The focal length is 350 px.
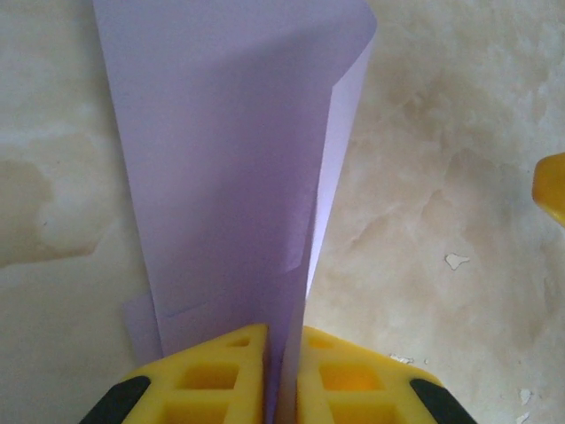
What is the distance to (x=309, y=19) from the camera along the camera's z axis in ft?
0.43

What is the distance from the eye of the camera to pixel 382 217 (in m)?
0.13

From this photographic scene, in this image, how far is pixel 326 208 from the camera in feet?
0.39

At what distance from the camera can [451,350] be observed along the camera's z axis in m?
0.14

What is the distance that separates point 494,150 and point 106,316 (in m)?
0.19

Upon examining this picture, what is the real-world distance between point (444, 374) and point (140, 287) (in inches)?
4.63

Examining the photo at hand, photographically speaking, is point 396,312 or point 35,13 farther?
point 396,312

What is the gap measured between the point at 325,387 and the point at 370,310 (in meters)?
0.06

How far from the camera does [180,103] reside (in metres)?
0.10

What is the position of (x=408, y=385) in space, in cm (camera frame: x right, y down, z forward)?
(2.2, 3.1, 6.1)

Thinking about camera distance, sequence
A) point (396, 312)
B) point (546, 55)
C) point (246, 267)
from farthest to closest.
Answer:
point (546, 55) → point (396, 312) → point (246, 267)

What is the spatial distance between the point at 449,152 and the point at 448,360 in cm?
8.9

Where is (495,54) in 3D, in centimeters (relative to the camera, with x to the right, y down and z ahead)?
(12.1, -8.9, 19.8)

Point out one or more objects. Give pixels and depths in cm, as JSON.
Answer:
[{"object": "paper", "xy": [230, 176], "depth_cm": 10.2}]

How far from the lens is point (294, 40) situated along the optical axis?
0.408ft

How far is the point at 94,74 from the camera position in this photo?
0.09 meters

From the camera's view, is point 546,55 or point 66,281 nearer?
point 66,281

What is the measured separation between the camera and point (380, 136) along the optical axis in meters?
0.14
